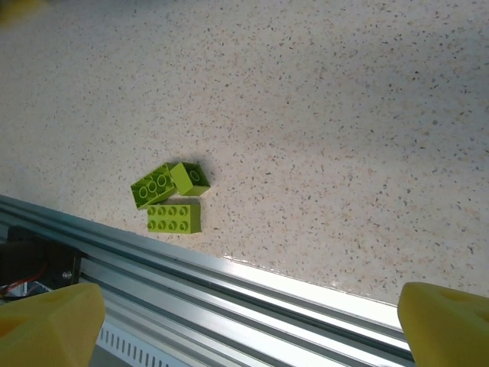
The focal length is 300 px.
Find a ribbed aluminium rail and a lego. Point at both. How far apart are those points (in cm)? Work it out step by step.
Ribbed aluminium rail: pixel (184, 307), depth ≈ 34.8 cm
Lego: pixel (169, 218), depth ≈ 33.6 cm
Gap across the image ≈ 10.7 cm
Depth gap = 34.8 − 33.6 = 1.2 cm
Straight-line distance = √(gap across the image² + depth gap²) = √(10.7² + 1.2²) = 10.8 cm
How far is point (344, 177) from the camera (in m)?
0.266
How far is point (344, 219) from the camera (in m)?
0.264
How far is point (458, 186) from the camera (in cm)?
22.5
